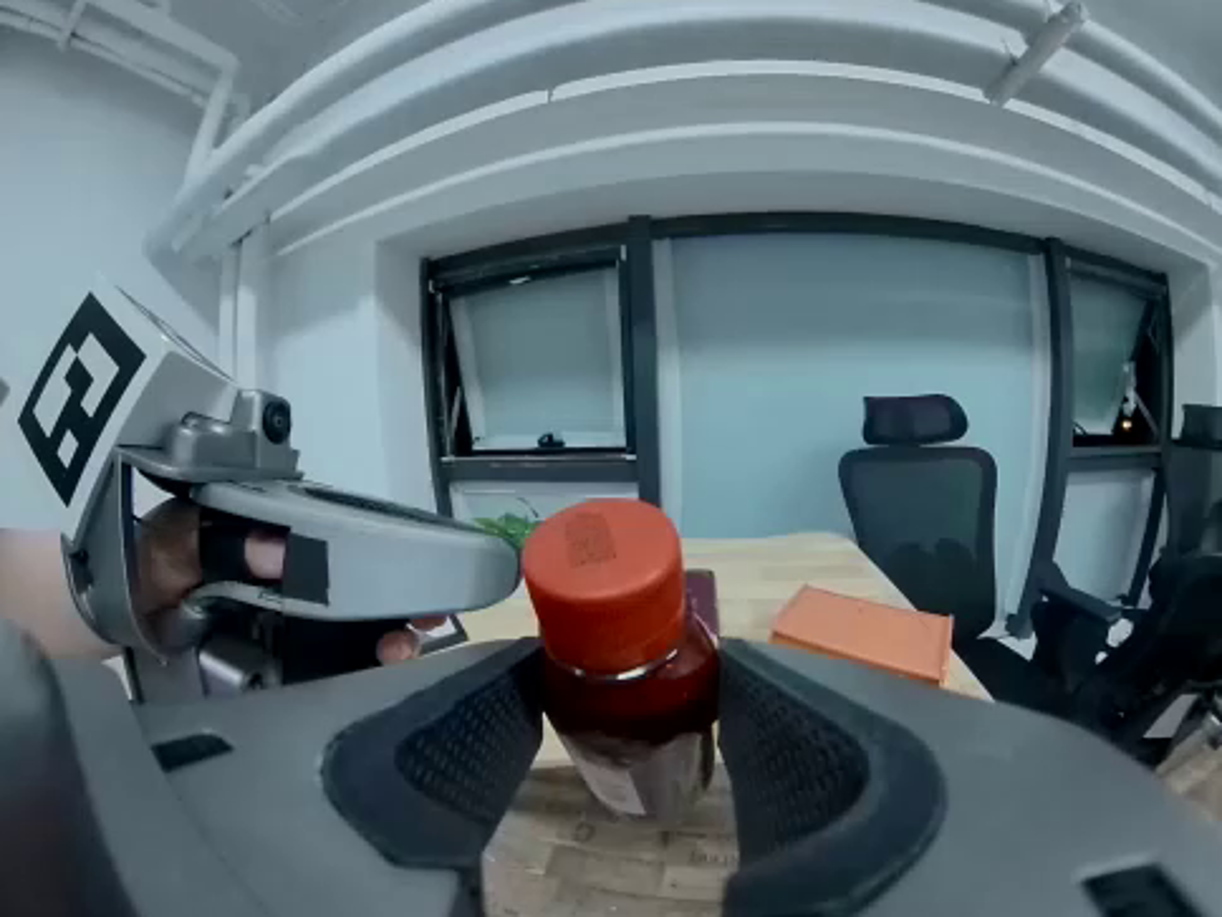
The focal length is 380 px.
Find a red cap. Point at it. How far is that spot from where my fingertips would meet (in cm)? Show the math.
Where the fingertips would meet: at (607, 634), depth ≈ 10.7 cm
Red cap: at (602, 562), depth ≈ 8.5 cm
Ahead = object depth - fingertip depth = 8.5 - 10.7 = -2.2 cm
Right of the fingertips ≈ 0.0 cm
Down from the fingertips ≈ -2.9 cm
Distance = √(ahead² + right² + down²) = √((-2.2)² + 0.0² + (-2.9)²) = 3.6 cm
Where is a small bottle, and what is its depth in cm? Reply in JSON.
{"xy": [629, 670], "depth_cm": 8.6}
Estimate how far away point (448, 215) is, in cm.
110.0
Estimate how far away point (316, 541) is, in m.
0.09
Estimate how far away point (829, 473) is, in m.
1.32
